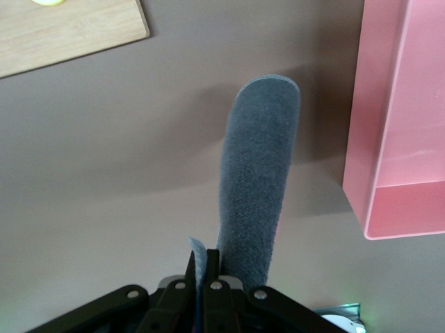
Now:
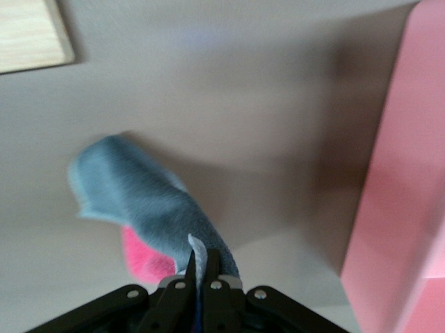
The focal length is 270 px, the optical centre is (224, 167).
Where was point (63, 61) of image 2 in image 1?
[145, 36]
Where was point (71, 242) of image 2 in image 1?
[147, 166]
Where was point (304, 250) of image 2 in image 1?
[312, 164]
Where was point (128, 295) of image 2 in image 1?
on the gripper
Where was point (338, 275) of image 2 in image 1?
[341, 185]
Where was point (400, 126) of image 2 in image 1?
[366, 57]
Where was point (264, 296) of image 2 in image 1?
on the gripper
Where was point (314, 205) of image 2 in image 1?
[316, 127]
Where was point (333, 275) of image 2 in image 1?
[336, 186]
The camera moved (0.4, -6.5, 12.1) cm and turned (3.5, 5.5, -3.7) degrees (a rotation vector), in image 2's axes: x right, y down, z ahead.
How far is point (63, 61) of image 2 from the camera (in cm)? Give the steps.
In image 1: (145, 36)
Lens distortion: small
Without the rotation = (145, 36) rotated by (-3.5, -5.5, 3.7) degrees = (127, 46)
Shift in x = 127 - 63 = 64 px
Pixels from centre = 127 - 224 = -97 px
Depth = (focal length * move right - pixels from centre * move ahead) / shift = (270 * 0.4 - (-97) * 12.1) / 64 = (108 - (-1173.7)) / 64 = 1281.7 / 64 = 20.0 cm
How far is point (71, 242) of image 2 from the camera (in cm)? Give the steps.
In image 1: (147, 166)
Lens distortion: small
Without the rotation = (147, 166) rotated by (-3.5, -5.5, 3.7) degrees = (118, 177)
Shift in y = 177 - 242 = -65 px
Pixels from centre = 177 - 167 = 10 px
Depth = (focal length * move down - pixels from centre * move ahead) / shift = (270 * (-6.5) - 10 * 12.1) / (-65) = (-1755 - 121) / (-65) = -1876 / (-65) = 28.9 cm
